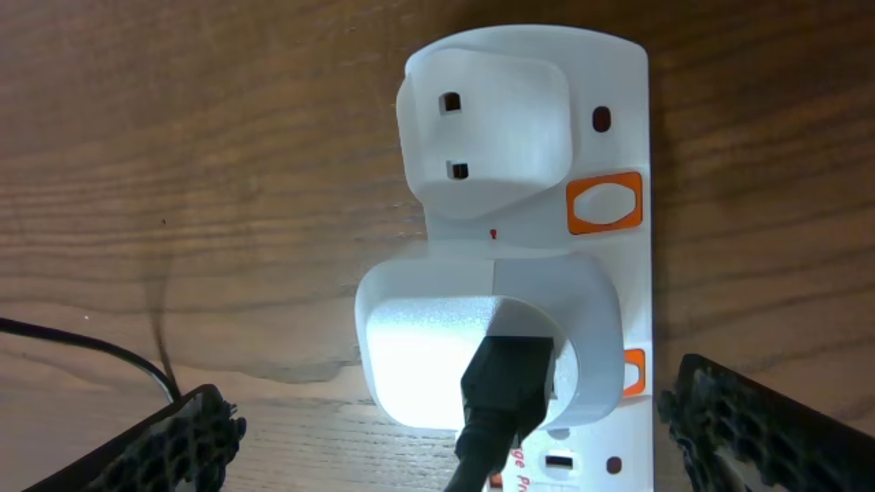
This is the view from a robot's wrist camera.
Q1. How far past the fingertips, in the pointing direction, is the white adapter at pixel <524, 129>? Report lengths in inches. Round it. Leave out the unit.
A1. 2

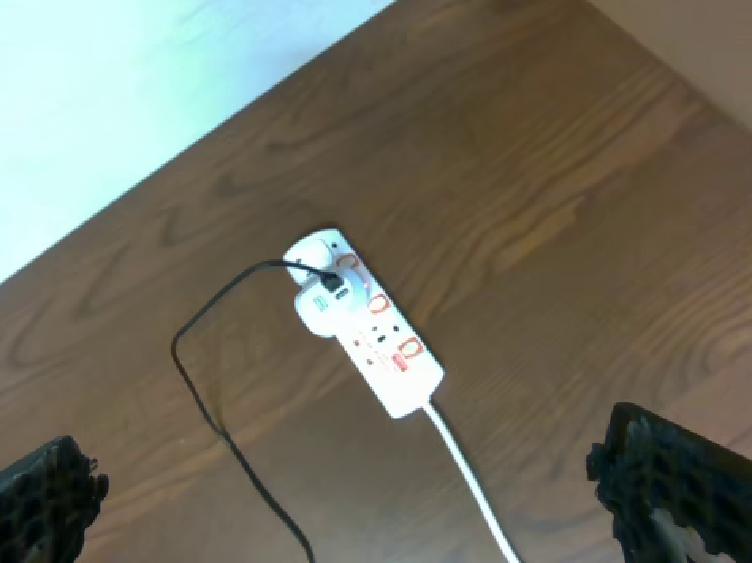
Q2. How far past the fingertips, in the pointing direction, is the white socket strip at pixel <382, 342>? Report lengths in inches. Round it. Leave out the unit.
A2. 14

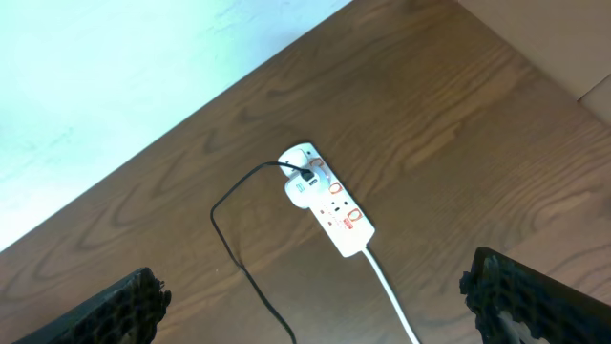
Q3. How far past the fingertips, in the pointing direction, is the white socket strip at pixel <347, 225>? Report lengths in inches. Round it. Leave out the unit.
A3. 13

